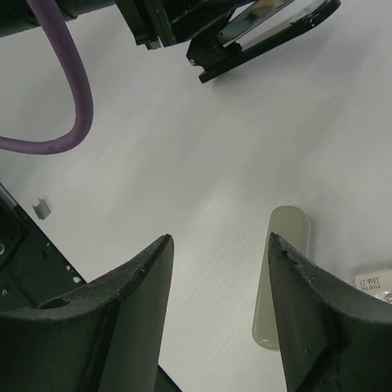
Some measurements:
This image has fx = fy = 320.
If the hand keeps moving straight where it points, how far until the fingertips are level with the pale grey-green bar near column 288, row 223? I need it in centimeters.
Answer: 6.0 centimeters
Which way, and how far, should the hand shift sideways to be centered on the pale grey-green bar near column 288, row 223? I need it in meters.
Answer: Right by 0.049 meters
